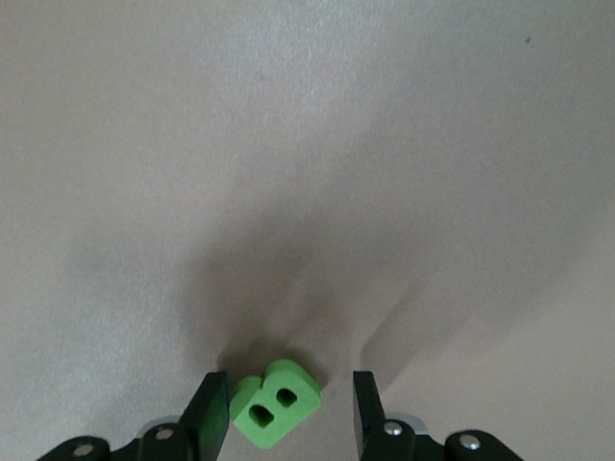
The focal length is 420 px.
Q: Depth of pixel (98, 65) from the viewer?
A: 14.1 centimeters.
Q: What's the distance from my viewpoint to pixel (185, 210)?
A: 14.9 centimeters.
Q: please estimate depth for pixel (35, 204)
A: 14.7 centimeters.
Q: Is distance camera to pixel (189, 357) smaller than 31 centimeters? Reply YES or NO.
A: YES.
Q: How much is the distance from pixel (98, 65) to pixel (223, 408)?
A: 12.5 centimeters.
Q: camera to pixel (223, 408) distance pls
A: 15.0 centimeters.
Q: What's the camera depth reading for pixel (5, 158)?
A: 14.4 centimeters.
